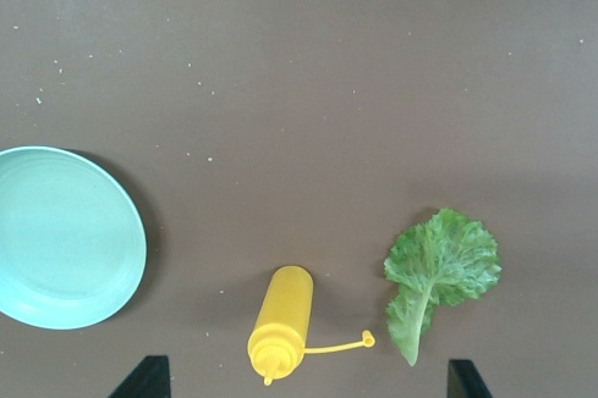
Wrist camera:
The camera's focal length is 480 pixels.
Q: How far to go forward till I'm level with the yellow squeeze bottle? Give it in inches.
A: 8.2
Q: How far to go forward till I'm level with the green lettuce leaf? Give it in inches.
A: 13.2
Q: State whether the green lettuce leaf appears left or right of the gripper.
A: right
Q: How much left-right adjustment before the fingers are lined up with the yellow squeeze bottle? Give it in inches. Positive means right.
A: -1.6
